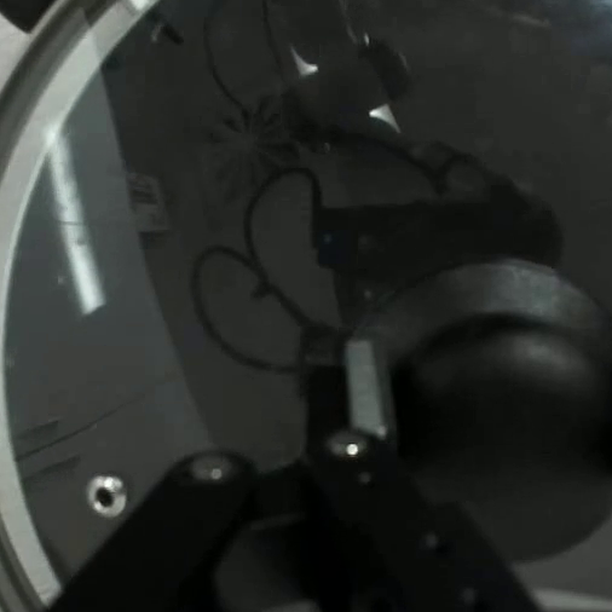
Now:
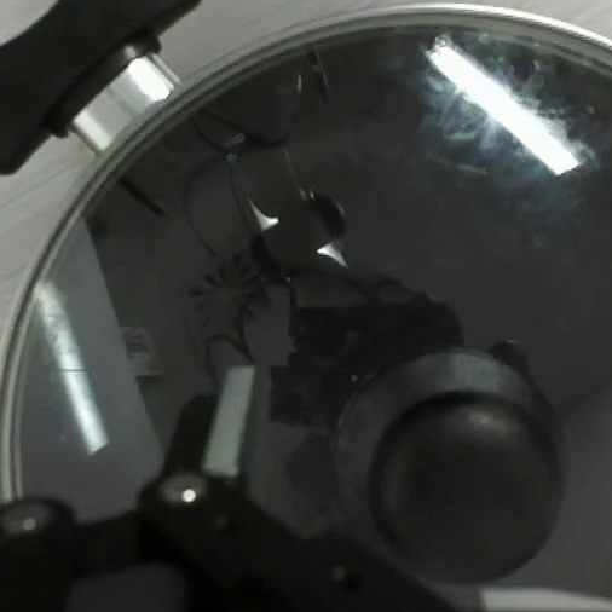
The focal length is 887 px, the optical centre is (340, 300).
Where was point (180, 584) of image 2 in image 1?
on the gripper
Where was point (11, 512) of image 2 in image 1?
on the gripper
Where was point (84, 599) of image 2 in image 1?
on the gripper
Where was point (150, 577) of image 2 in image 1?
on the gripper
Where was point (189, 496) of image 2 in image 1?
on the gripper
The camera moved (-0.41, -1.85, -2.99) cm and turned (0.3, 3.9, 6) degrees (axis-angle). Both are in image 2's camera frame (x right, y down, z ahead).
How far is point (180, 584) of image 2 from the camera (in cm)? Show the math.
Same point in image 1: it moves with the camera, so can't triangulate
Estimated depth ≈ 11.0 cm
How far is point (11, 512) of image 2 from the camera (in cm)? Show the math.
Same point in image 1: it moves with the camera, so can't triangulate
Estimated depth ≈ 10.6 cm
